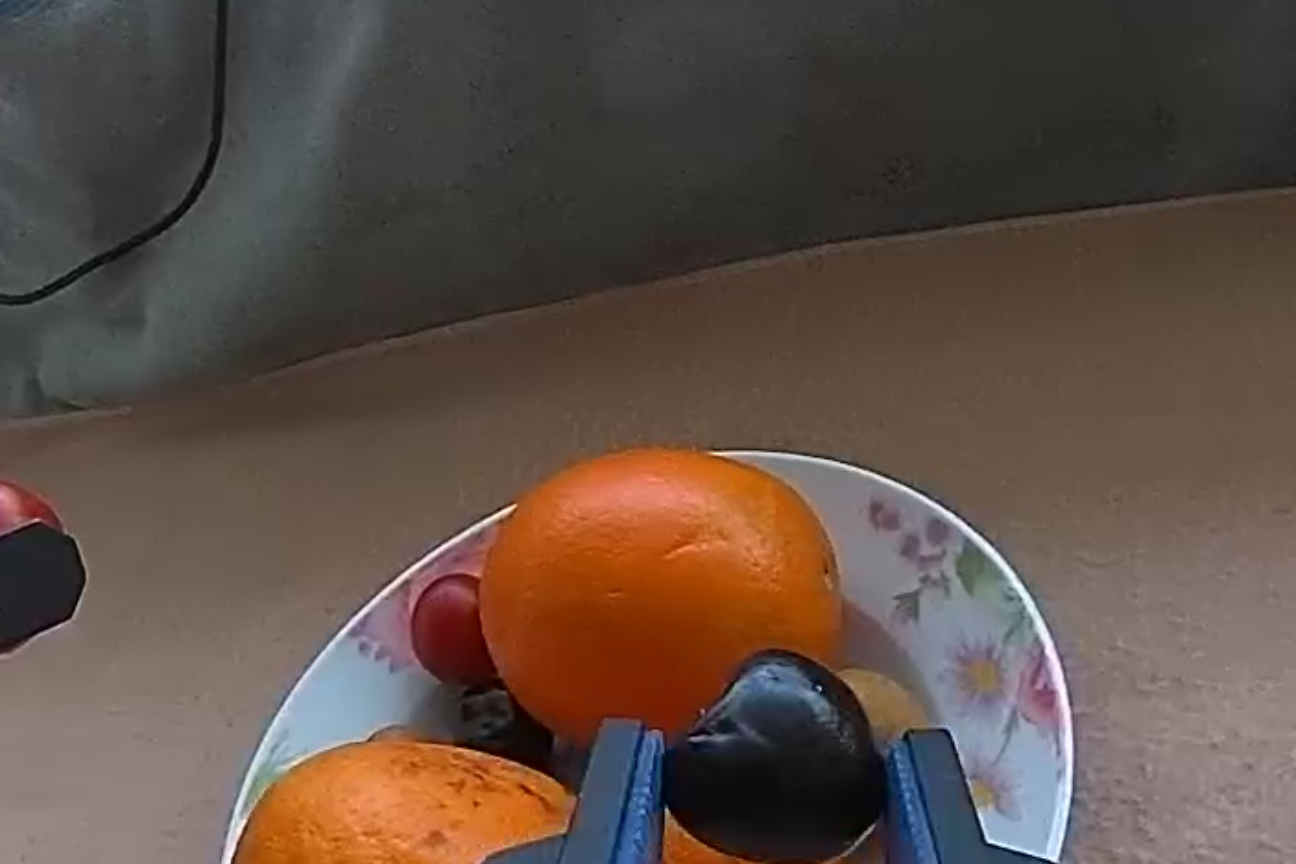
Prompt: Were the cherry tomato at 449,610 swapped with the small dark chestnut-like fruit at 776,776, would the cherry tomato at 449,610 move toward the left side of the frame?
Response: no

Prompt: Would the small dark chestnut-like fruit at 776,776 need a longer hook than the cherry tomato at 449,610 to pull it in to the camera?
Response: no

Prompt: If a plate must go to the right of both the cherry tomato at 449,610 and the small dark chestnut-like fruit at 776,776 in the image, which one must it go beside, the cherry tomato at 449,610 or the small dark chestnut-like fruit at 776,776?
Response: the small dark chestnut-like fruit

